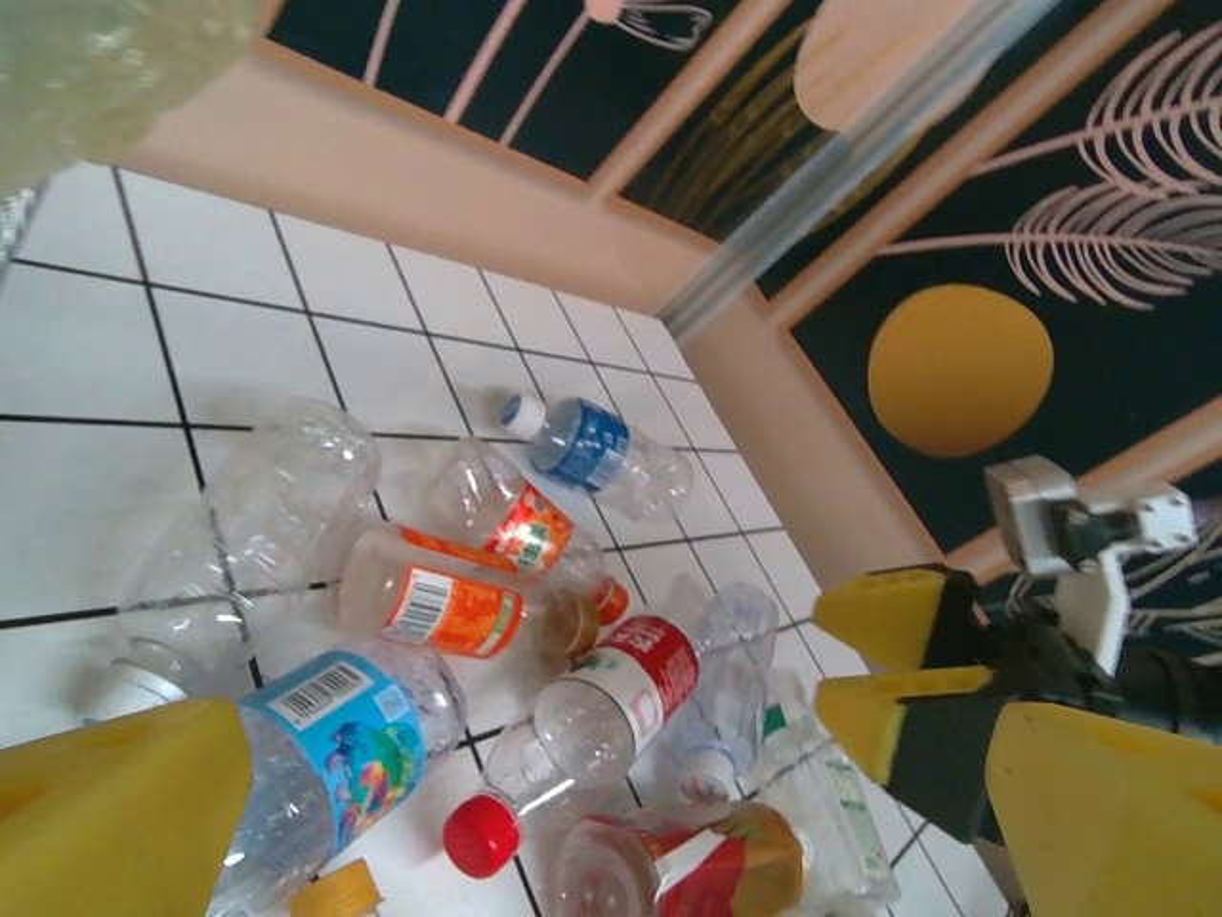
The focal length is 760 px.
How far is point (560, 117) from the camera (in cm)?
61.2
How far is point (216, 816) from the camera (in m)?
0.088
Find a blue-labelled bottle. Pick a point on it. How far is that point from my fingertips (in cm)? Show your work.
Where the fingertips would meet: pixel (618, 738), depth ≈ 9.4 cm
Blue-labelled bottle: pixel (583, 444), depth ≈ 54.5 cm
Ahead = object depth − fingertip depth = 54.5 − 9.4 = 45.1 cm
Right of the fingertips ≈ -1.9 cm
Down from the fingertips ≈ -4.8 cm
Distance = √(ahead² + right² + down²) = √(45.1² + (-1.9)² + (-4.8)²) = 45.4 cm
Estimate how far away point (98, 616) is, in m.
0.313
